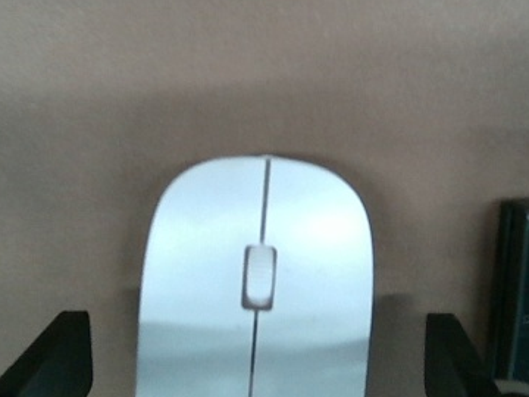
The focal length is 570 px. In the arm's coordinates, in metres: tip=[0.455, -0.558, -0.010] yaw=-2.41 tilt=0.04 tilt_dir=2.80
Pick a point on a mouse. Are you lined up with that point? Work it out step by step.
Mouse: at (254, 325)
Where the gripper would land: (258, 346)
Offset right in the picture ≈ 0.001 m
Offset up in the picture ≈ 0.019 m
Picture right, in the arm's axes = (cos(yaw), sin(yaw)) = (cos(-2.41), sin(-2.41)) = (-0.744, -0.668)
Picture up, in the arm's axes = (-sin(yaw), cos(yaw)) = (0.668, -0.744)
Move = offset right * picture right + offset up * picture up = 0.001 * (-0.744, -0.668) + 0.019 * (0.668, -0.744) = (0.012, -0.015) m
New position = tip + move = (0.455, -0.558) + (0.012, -0.015) = (0.467, -0.573) m
Length of the move = sqrt(0.012^2 + (-0.015)^2) = 0.019 m
Lined up (within 0.02 m)? 0.019 < 0.02, so yes
